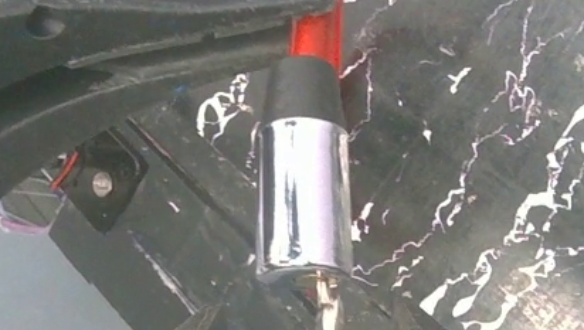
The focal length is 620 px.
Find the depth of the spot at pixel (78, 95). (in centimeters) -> 17.9 centimeters.
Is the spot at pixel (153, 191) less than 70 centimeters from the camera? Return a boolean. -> True
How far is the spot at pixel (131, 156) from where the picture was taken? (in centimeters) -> 47.1 centimeters.
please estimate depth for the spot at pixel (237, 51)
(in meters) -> 0.186 meters.
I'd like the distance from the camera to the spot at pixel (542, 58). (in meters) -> 0.323 meters.
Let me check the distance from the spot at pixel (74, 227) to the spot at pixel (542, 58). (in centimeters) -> 37.3 centimeters.
